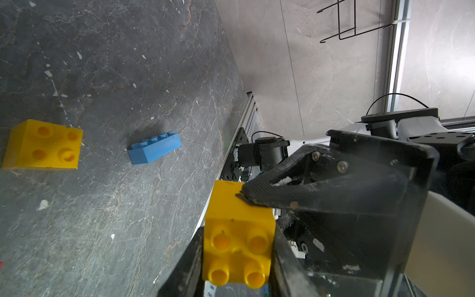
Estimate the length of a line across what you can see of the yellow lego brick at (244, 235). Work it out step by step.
Actual size ≈ 3.2 cm
Edge pixels: (203, 231), (273, 238)
Apparent size = √((273 − 203)² + (238 − 231)²) = 70 px
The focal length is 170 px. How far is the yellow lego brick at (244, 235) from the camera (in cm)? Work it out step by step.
Depth = focal length × actual size ÷ apparent size = 170 × 3.2 ÷ 70 = 7.8 cm
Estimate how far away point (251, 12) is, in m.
0.537
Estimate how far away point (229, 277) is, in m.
0.076
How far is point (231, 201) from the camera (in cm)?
9.0
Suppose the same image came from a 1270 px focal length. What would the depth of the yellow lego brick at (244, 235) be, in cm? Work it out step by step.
Depth = focal length × actual size ÷ apparent size = 1270 × 3.2 ÷ 70 = 58.1 cm
